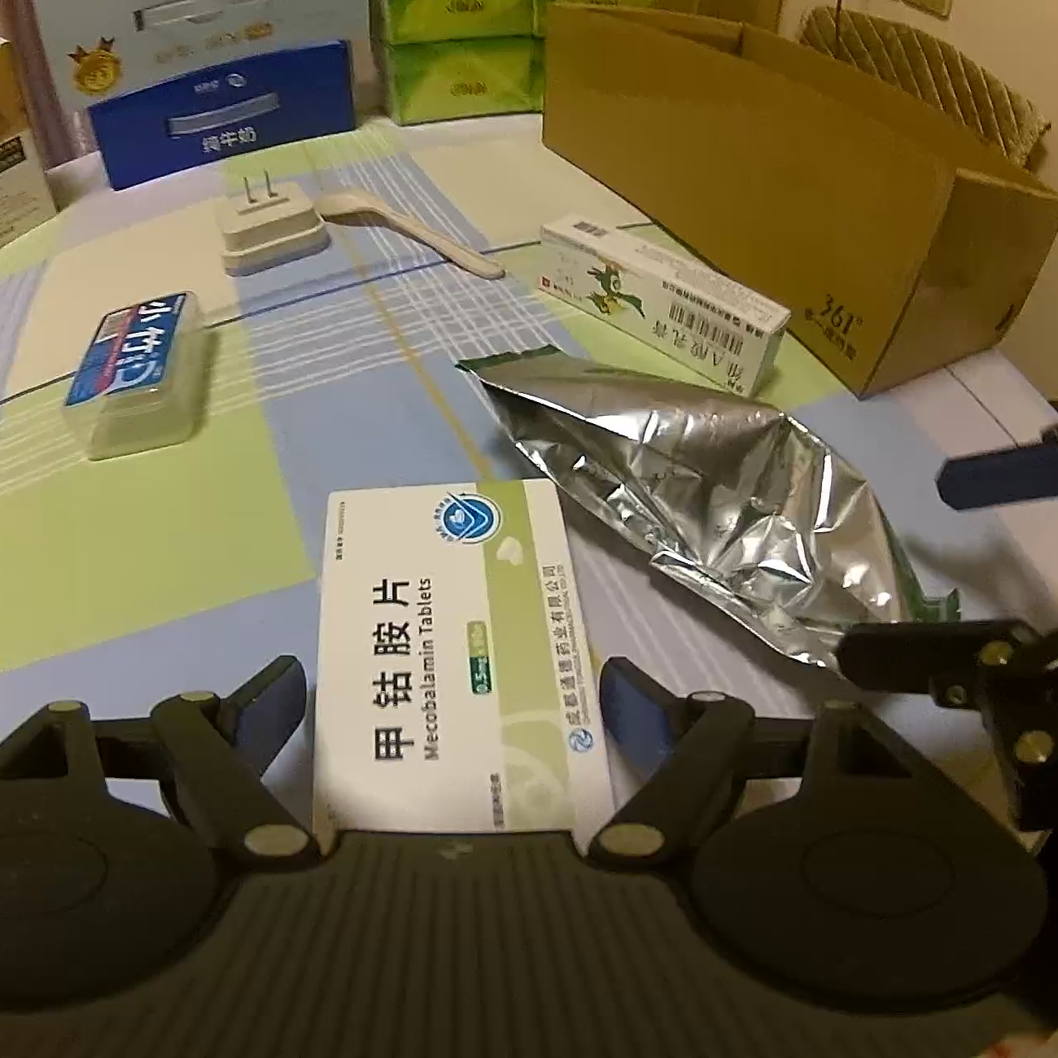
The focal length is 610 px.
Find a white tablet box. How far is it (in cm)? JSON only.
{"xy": [452, 644], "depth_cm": 14.0}
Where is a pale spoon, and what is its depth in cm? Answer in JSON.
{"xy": [412, 232], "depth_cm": 32.6}
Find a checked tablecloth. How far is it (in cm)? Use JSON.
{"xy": [135, 553], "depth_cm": 20.3}
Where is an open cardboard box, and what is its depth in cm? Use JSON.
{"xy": [786, 171], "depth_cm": 22.8}
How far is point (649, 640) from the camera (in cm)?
18.0
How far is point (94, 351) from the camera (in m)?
0.233
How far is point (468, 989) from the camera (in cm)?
4.1
